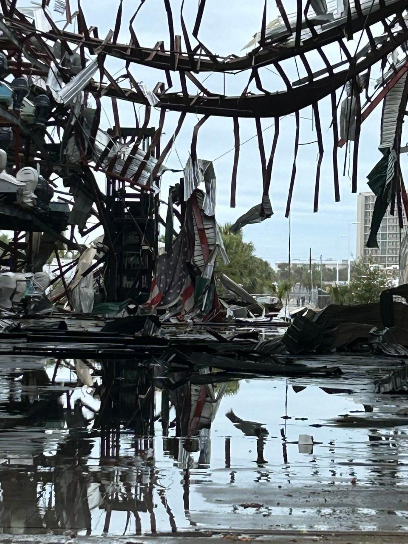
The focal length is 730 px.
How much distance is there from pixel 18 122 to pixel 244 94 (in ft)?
52.1

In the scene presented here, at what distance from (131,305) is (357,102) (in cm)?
1901

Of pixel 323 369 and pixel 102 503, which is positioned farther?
pixel 323 369

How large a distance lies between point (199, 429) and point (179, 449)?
0.72 m

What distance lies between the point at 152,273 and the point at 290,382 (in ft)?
58.0

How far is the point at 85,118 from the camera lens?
21.0m

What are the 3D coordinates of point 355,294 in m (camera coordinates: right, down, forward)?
(12.91, 1.93, 62.06)

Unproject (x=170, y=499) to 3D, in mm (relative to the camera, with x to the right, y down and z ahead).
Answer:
(-137, 925, 2971)

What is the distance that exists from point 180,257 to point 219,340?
36.9 ft

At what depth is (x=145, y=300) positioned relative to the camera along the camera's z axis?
24203 millimetres

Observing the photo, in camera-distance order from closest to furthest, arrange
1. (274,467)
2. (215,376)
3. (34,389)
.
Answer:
1. (274,467)
2. (34,389)
3. (215,376)

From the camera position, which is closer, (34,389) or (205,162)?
(34,389)

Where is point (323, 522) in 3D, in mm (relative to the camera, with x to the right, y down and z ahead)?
(438, 918, 2674)

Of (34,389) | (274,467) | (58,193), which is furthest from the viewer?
(58,193)

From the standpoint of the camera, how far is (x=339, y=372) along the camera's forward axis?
7.95m

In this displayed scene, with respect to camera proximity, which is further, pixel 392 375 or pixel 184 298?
pixel 184 298

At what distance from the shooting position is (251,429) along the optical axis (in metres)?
4.77

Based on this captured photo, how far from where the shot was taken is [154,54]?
7.35m

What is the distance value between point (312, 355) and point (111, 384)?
4168mm

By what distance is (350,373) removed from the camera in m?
8.12

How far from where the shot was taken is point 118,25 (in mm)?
6055

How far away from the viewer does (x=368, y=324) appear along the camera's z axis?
36.5ft

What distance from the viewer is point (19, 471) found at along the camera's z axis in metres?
3.42
